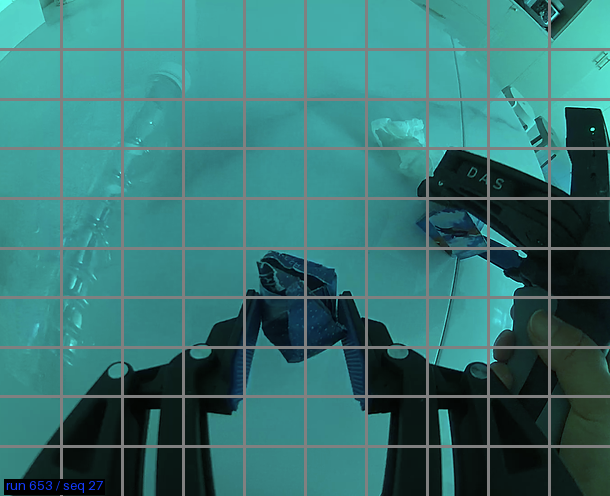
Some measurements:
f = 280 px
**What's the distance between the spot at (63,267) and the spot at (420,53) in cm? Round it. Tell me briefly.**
Somewhere around 49 cm.

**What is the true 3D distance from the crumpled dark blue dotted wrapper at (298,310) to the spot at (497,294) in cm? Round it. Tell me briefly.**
Roughly 22 cm in a straight line.

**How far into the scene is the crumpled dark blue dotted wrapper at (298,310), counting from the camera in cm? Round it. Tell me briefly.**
Around 10 cm.

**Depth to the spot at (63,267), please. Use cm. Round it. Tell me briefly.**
Its depth is about 13 cm.

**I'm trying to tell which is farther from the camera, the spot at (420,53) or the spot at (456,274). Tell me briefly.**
The spot at (420,53) sits farther back.

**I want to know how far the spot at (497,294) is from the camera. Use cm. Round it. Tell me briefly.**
22 cm from the camera.

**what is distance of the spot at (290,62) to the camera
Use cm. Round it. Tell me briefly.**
23 cm.

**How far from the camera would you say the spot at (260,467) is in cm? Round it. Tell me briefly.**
It's roughly 13 cm from the lens.

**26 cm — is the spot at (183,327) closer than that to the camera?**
Yep.

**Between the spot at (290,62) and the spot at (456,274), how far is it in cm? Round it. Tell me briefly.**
About 25 cm, straight-line.

